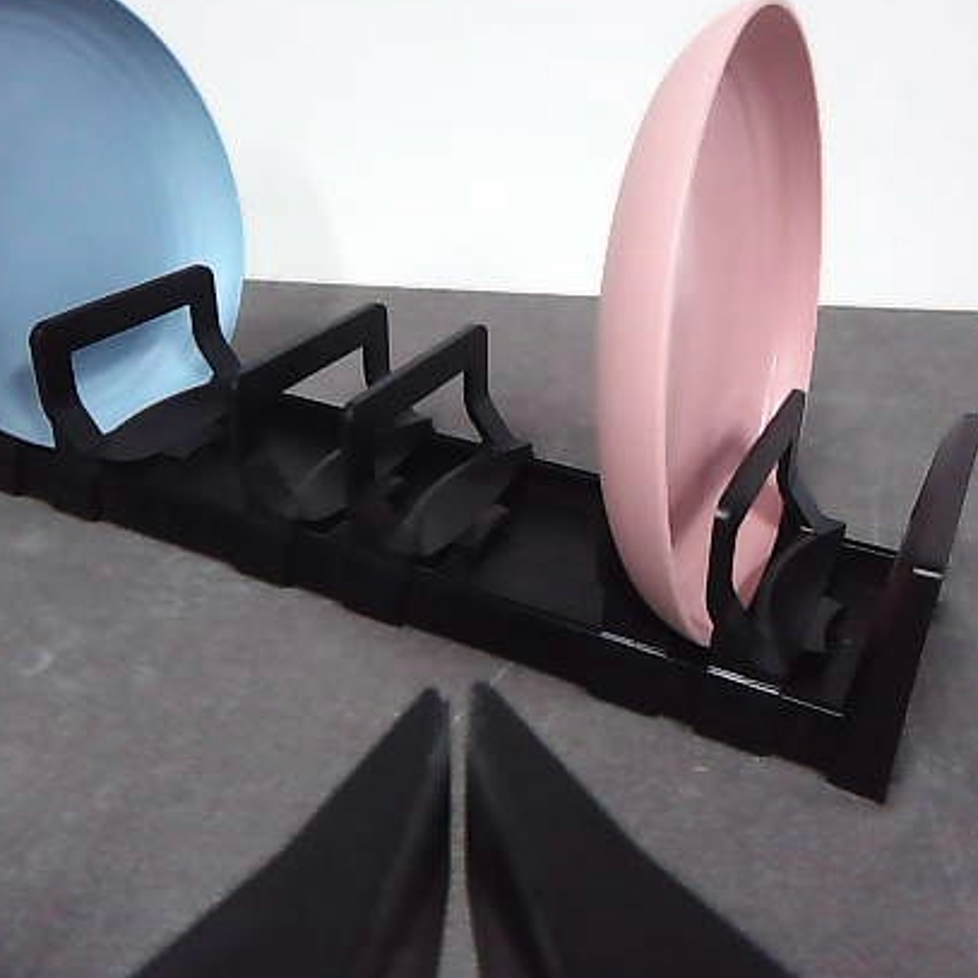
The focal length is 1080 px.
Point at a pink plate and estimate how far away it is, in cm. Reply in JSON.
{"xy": [707, 315], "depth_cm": 38.6}
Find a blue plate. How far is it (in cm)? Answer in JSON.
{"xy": [34, 159], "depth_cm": 47.4}
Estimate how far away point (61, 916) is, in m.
0.275
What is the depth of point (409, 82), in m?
0.678
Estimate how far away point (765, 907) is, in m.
0.284
